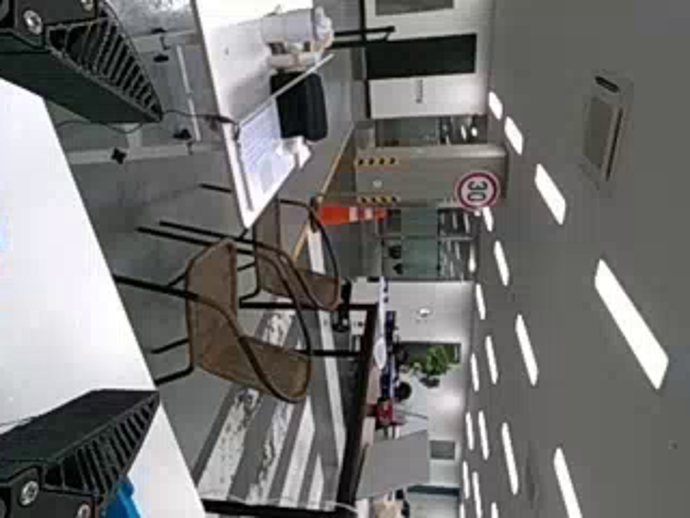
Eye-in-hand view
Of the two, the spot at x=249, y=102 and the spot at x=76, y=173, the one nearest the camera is the spot at x=249, y=102.
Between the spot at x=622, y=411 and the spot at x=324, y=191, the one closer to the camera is the spot at x=622, y=411.
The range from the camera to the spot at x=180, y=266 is 232 centimetres.
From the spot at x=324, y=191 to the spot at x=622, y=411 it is 397 centimetres.
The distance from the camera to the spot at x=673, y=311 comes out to 300 centimetres.
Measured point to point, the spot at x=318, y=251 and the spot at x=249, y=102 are 423 centimetres apart.
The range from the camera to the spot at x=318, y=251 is 550 centimetres.
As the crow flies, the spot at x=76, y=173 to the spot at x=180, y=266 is 80 centimetres.
